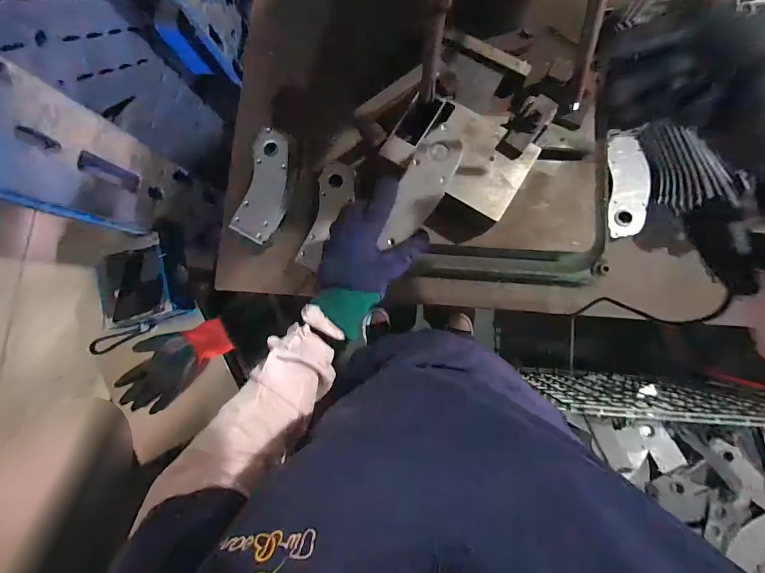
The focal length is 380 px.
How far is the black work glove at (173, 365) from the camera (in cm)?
72.1
